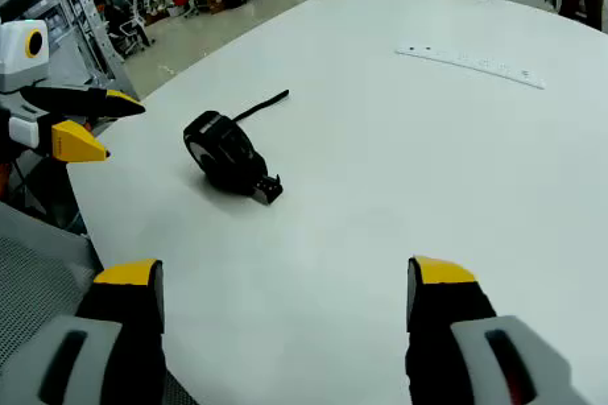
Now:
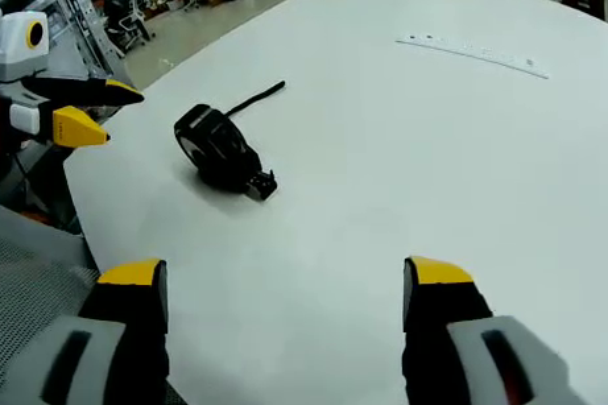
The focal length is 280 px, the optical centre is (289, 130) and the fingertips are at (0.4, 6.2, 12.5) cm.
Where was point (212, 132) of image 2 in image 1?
[222, 138]
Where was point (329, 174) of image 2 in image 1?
[332, 179]
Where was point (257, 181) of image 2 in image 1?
[264, 185]
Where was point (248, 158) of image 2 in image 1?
[256, 163]
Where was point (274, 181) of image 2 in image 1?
[280, 185]
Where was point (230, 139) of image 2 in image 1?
[238, 144]
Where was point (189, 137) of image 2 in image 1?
[199, 142]
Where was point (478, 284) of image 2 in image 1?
[481, 284]
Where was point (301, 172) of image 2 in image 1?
[305, 177]
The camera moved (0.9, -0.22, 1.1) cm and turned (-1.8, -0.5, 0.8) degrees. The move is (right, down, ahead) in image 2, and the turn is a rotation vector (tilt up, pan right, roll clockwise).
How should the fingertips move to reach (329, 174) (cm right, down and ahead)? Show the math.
In image 1: (332, 179)
Lens distortion: small
Without the rotation = (332, 179) rotated by (1.8, 0.5, -0.8) degrees = (335, 169)
Shift in x = 335 − 329 = 6 px, too small to triangulate
Depth ≈ 28.9 cm
Right of the camera ≈ 4.2 cm
Down from the camera ≈ 4.7 cm
Offset = (right, down, depth) − fingertips = (4.2, 4.7, 28.9) − (0.4, 6.2, 12.5) = (3.8, -1.5, 16.4) cm
Would closing now pinch that exact spot? no
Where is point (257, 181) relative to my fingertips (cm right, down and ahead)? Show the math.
In image 1: (264, 185)
Lens distortion: small
Without the rotation = (264, 185) rotated by (1.8, 0.5, -0.8) degrees = (267, 176)
Shift in x = 267 − 257 = 10 px
Pixels from centre = 267 − 289 = -22 px
Depth = (focal length × move right − pixels from centre × move ahead) / shift = (280 × 0.9 − (-22) × 1.1) / 10 = (252 − (-24.2)) / 10 = 276.2 / 10 = 27.6 cm
Right of the camera = (x − centre x) × depth / focal length = (257 − 289) × 27.6 / 280 = -3.2 cm
Down from the camera = (y − centre y) × depth / focal length = (181 − 130) × 27.6 / 280 = 5.0 cm
Offset = (right, down, depth) − fingertips = (-3.2, 5.0, 27.6) − (0.4, 6.2, 12.5) = (-3.6, -1.2, 15.1) cm
Would closing now pinch that exact spot? no
